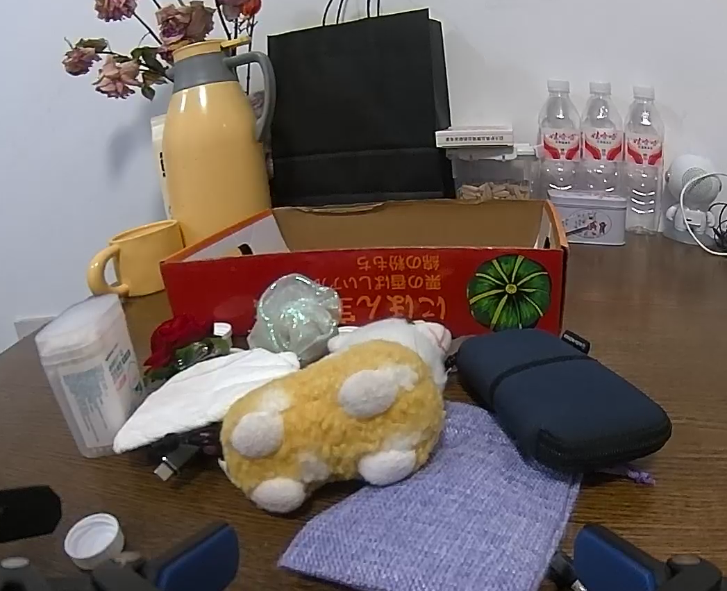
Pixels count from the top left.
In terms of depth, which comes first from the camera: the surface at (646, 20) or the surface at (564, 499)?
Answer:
The surface at (564, 499).
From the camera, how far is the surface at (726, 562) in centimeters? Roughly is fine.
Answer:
Approximately 15 centimeters.
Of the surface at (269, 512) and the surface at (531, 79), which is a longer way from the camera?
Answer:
The surface at (531, 79).
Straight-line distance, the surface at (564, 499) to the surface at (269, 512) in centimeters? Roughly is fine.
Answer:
Approximately 13 centimeters.
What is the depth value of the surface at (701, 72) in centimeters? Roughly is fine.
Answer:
Approximately 61 centimeters.
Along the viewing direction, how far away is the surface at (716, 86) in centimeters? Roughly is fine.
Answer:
Approximately 61 centimeters.
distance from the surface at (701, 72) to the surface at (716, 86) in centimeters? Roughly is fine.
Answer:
Approximately 3 centimeters.
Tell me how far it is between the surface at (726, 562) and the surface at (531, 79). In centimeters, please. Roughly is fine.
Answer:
Approximately 72 centimeters.
